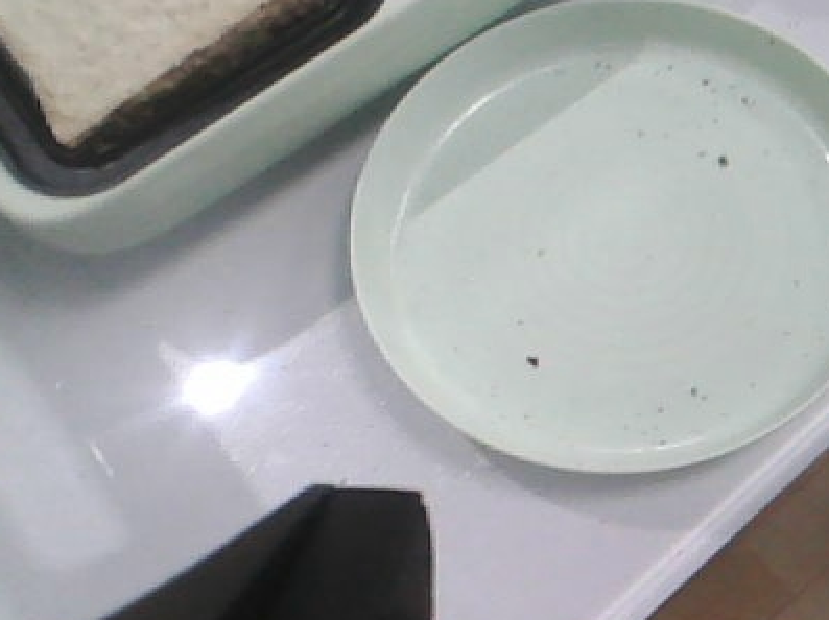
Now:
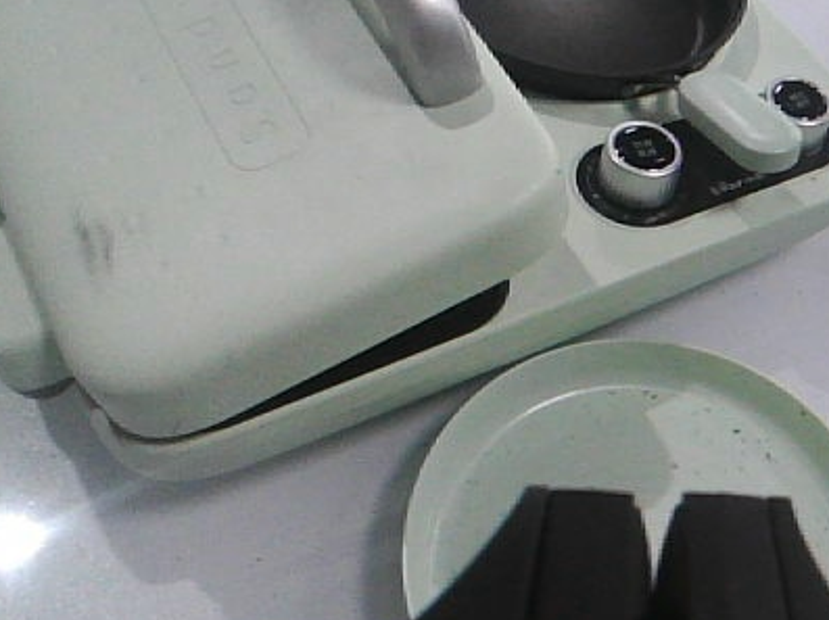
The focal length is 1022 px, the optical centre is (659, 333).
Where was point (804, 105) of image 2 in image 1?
out of view
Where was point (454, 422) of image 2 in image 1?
[383, 139]
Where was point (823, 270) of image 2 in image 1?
out of view
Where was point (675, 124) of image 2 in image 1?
out of view
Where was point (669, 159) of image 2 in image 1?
out of view
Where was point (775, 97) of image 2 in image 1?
out of view
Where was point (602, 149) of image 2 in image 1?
out of view
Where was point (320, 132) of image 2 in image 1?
out of view
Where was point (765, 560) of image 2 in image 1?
on the gripper
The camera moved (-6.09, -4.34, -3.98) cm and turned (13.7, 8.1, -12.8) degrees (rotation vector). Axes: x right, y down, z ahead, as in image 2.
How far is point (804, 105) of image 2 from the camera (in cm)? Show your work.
Same point in image 1: out of view, so can't triangulate
Estimated depth ≈ 45.8 cm
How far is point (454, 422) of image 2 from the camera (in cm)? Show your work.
Same point in image 1: (383, 139)
Lens distortion: small
With the camera's turn undone = (383, 139) rotated by (-13.7, -8.1, 12.8) degrees = (255, 307)
Shift in x = 255 - 454 = -199 px
Pixels from centre = 255 - 659 = -404 px
Depth = (focal length · move right - pixels from centre · move ahead) / shift = (1022 · (-6.09) - (-404) · (-3.98)) / (-199) = (-6223.98 - 1607.92) / (-199) = -7831.9 / (-199) = 39.4 cm
